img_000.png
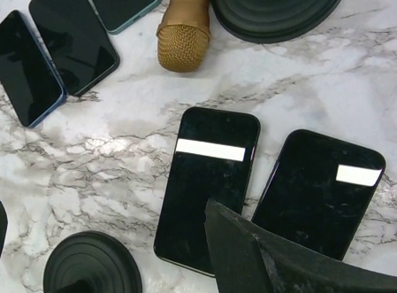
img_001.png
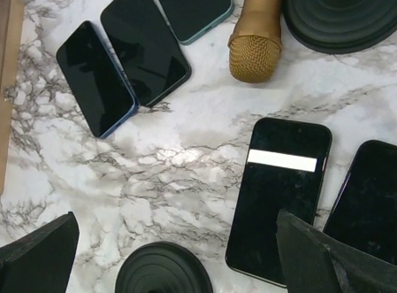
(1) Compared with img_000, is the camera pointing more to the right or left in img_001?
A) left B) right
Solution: A)
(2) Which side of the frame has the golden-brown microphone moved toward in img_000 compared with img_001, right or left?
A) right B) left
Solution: B)
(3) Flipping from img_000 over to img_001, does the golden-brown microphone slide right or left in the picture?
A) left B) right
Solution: B)
